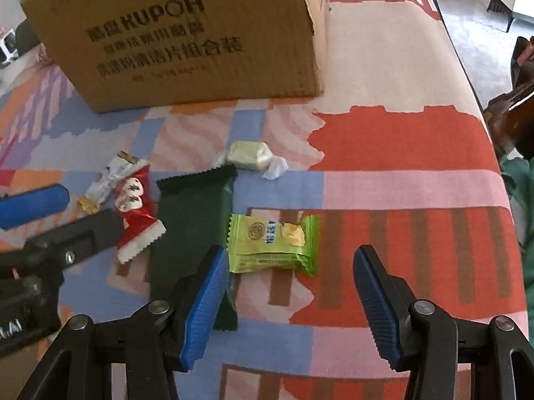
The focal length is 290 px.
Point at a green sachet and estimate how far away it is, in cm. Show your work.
Position in the image: (259, 244)
Edges: (227, 242), (317, 245)
Apparent size = sqrt((317 - 227)^2 + (245 - 242)^2) = 90 px
Actual size ≈ 4.5 cm
Depth = focal length * actual size / apparent size = 290 * 4.5 / 90 = 14.5 cm
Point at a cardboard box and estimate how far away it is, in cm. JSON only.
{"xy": [204, 3], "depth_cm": 14.2}
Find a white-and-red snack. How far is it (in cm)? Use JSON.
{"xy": [144, 227], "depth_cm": 14.5}
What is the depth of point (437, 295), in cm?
11.8
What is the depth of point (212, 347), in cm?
12.0
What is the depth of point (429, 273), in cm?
12.5
